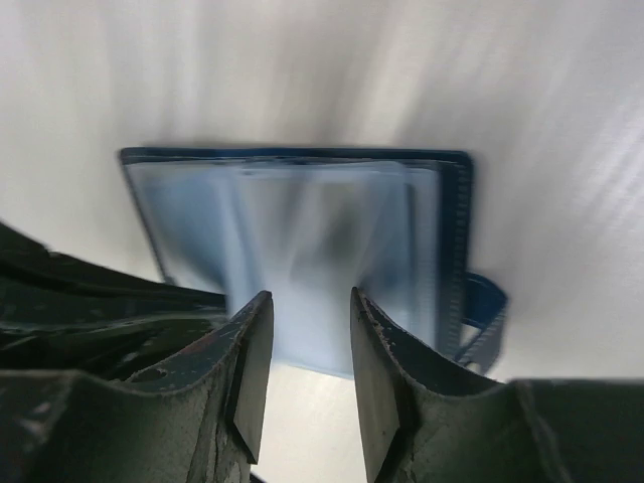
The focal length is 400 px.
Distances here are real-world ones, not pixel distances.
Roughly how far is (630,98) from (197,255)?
6.78 inches

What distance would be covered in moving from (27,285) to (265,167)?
91mm

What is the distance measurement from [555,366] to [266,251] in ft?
0.389

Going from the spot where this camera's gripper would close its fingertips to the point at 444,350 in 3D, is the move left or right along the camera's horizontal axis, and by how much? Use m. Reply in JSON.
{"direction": "right", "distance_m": 0.051}

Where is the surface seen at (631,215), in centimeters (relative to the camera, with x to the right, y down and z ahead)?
(8.7, -0.8, 10.9)

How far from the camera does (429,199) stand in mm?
130

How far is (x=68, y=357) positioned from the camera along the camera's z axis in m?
0.152

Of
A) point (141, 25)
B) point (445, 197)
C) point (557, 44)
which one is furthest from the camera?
point (141, 25)

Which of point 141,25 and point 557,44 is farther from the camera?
point 141,25

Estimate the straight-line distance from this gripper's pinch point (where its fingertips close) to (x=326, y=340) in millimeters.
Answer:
34

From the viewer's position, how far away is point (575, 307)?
0.127 meters

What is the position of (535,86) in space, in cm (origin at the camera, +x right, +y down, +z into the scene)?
(5.9, -4.4, 10.7)

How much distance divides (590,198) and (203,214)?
0.146 meters

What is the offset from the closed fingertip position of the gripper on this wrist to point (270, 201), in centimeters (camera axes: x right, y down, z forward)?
(-1.7, -3.7, 0.9)

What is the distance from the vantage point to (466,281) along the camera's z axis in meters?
0.138

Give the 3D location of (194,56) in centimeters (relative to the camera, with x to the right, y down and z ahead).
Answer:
(-5.0, -7.3, 15.2)

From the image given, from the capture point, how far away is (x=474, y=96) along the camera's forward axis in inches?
4.51

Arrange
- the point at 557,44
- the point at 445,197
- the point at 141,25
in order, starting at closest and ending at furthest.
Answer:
the point at 557,44 → the point at 445,197 → the point at 141,25

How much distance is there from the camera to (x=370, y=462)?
9.0cm

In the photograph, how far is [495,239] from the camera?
0.130 meters

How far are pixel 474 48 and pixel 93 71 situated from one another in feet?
0.547

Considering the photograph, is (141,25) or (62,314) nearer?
(62,314)

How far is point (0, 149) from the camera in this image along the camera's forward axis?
0.244 metres

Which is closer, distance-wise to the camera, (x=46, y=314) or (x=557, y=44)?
(x=557, y=44)

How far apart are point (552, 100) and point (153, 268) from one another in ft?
0.672

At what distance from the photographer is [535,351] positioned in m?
0.140

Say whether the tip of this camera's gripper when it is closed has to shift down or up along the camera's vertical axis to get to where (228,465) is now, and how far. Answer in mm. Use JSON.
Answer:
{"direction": "down", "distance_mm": 18}
